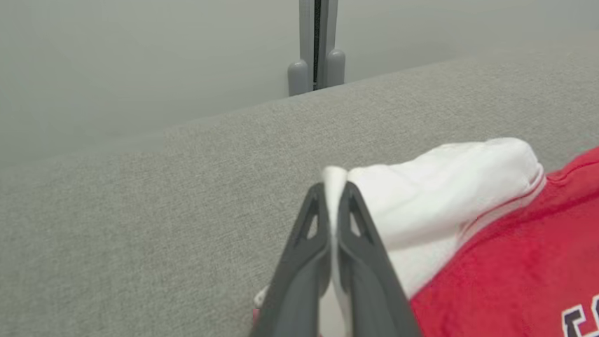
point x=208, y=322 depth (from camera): 0.173 metres
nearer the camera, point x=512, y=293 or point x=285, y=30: point x=512, y=293
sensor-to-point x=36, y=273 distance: 0.205 metres
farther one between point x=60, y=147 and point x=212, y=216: point x=60, y=147
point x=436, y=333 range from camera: 0.155 metres
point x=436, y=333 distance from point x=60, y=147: 0.609 metres
